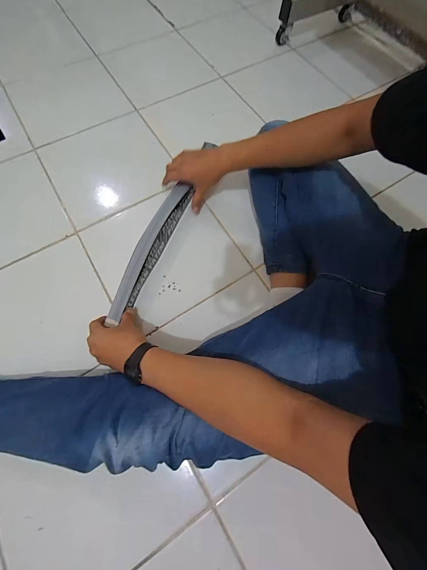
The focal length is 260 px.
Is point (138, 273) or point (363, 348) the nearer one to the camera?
point (363, 348)

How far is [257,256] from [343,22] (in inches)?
40.78

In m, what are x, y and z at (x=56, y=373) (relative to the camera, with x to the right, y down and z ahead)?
(-0.294, 0.163, 0.520)

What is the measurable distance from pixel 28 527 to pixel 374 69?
4.614ft

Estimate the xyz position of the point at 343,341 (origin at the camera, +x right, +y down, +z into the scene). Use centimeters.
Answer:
(19.4, 8.1, 39.0)

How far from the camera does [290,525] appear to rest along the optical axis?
455 millimetres

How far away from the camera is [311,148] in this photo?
17.22 inches

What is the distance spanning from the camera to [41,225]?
0.69 metres

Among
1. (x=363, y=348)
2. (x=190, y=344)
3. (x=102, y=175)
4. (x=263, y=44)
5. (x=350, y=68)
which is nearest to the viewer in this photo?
(x=363, y=348)

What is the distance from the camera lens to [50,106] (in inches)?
35.73

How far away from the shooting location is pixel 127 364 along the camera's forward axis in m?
0.40

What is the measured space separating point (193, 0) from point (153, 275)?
1.17 m

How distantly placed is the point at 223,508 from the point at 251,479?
6.0 centimetres

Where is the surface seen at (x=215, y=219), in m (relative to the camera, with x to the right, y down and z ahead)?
(0.007, -0.161, 0.621)

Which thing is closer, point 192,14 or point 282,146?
point 282,146

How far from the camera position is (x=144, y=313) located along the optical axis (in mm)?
560

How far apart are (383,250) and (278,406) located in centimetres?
30.6

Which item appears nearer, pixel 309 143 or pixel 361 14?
pixel 309 143

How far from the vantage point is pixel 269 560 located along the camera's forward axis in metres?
0.44

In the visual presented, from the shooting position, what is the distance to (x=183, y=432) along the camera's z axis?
37.2 centimetres

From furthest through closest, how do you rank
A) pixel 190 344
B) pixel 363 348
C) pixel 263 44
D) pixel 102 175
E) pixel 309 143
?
1. pixel 263 44
2. pixel 102 175
3. pixel 190 344
4. pixel 309 143
5. pixel 363 348

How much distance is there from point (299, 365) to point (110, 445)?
0.29 metres

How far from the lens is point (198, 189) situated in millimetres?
585
